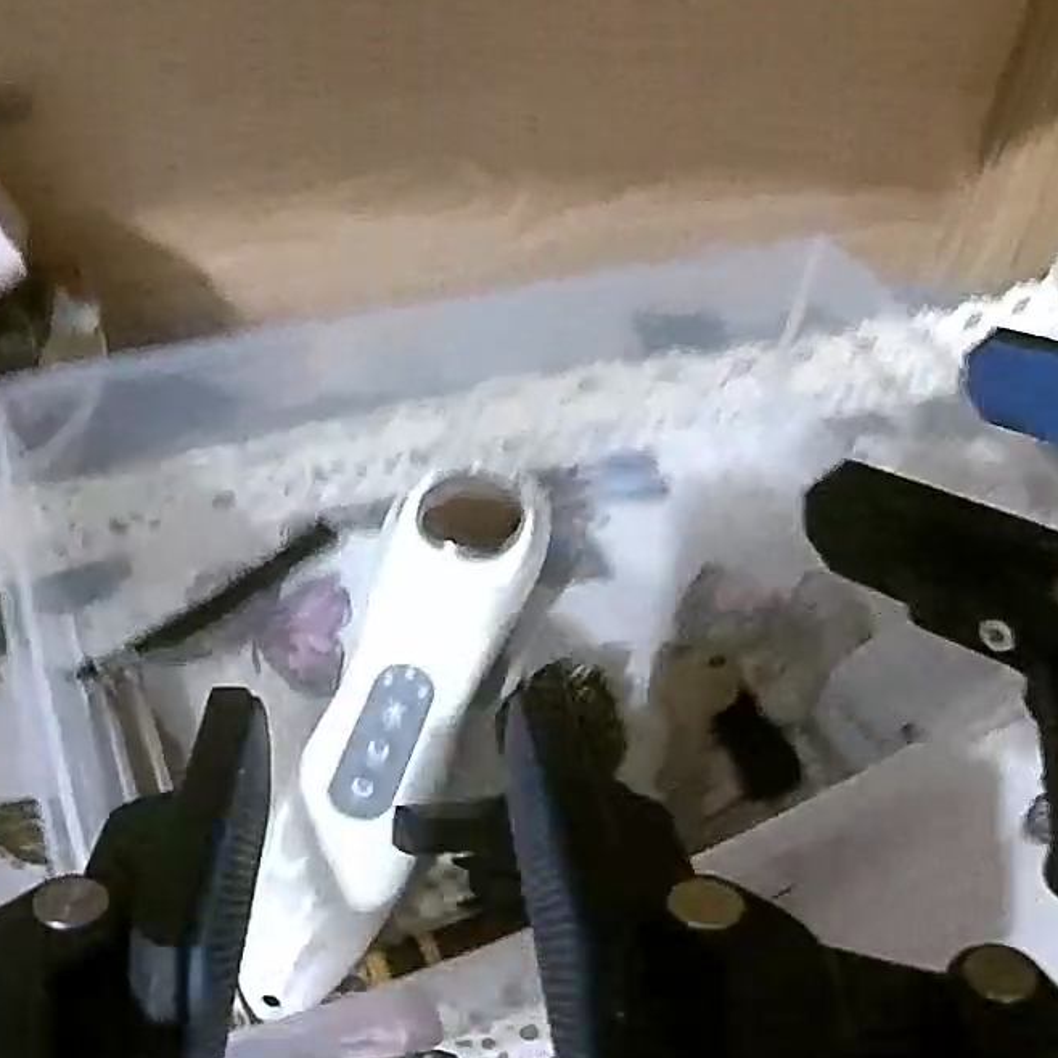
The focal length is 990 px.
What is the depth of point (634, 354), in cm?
32.7
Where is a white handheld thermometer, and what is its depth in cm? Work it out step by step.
Position in the image: (459, 565)
Edge pixels: (319, 723), (442, 770)
Span in pixels = sqrt((442 - 319)^2 + (770 - 723)^2) = 132 px
True span ≈ 3.0 cm
Depth = focal length * true span / span in pixels = 990 * 3.0 / 132 = 22.5 cm
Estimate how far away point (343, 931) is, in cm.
18.6
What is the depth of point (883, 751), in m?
0.219
